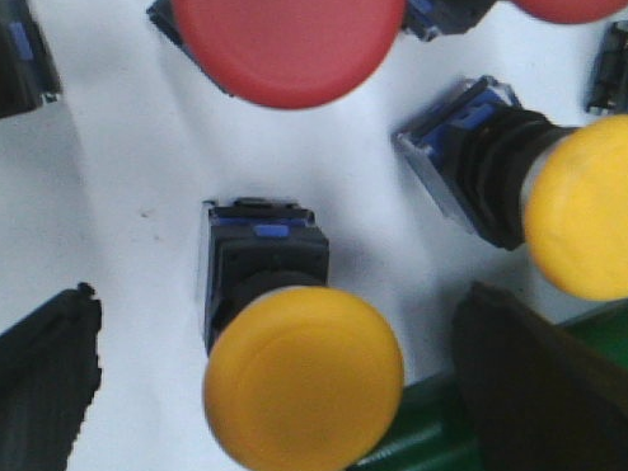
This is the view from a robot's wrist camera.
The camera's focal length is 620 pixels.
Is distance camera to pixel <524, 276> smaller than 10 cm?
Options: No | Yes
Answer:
No
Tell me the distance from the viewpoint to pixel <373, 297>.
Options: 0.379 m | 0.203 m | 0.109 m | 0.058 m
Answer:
0.203 m
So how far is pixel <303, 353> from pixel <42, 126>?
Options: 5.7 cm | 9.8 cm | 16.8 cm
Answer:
9.8 cm
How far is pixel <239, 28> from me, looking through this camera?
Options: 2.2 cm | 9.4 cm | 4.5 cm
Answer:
9.4 cm
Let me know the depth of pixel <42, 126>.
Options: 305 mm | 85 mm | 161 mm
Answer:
161 mm
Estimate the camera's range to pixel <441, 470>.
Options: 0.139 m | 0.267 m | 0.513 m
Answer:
0.139 m
